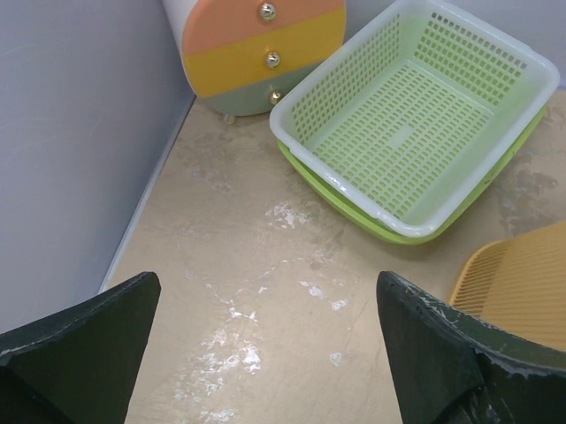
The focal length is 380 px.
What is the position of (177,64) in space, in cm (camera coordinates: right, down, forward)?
(-18.1, -25.3, 65.6)

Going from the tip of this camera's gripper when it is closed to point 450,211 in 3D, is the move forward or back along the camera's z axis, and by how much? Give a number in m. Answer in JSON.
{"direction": "forward", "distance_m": 0.298}

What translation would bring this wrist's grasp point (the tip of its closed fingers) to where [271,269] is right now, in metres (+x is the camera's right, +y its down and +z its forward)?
(-0.010, 0.057, 0.395)

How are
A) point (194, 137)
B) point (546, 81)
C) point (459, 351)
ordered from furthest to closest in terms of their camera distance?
point (194, 137)
point (546, 81)
point (459, 351)

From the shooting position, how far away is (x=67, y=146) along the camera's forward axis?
0.473m

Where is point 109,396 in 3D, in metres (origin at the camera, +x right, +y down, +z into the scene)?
(-0.048, 0.051, 0.105)

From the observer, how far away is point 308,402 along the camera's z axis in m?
0.474

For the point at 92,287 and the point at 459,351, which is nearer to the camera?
the point at 459,351

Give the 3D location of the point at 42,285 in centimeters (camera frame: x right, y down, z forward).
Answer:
(-30.6, 9.4, 48.2)

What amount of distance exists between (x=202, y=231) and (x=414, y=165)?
33.8 cm

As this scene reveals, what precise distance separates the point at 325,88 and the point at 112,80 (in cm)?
29.6

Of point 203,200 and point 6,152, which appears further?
point 203,200

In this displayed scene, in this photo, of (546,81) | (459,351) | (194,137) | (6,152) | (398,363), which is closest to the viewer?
(459,351)

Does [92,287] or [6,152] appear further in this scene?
[92,287]

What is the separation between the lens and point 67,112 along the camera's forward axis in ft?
1.514

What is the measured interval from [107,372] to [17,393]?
0.119 feet

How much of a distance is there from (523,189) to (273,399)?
473mm

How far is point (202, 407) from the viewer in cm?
47.8

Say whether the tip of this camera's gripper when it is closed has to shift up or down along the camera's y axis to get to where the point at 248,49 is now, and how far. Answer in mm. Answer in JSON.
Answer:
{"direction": "up", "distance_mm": 238}

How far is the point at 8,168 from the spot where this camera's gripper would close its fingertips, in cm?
38.8

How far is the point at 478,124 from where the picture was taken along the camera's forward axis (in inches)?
23.76

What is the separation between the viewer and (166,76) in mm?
635

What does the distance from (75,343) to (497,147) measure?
51.9cm

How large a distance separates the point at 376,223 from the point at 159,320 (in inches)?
12.60

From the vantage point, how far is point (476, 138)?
23.50 inches

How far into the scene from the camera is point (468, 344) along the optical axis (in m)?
0.077

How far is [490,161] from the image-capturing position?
468mm
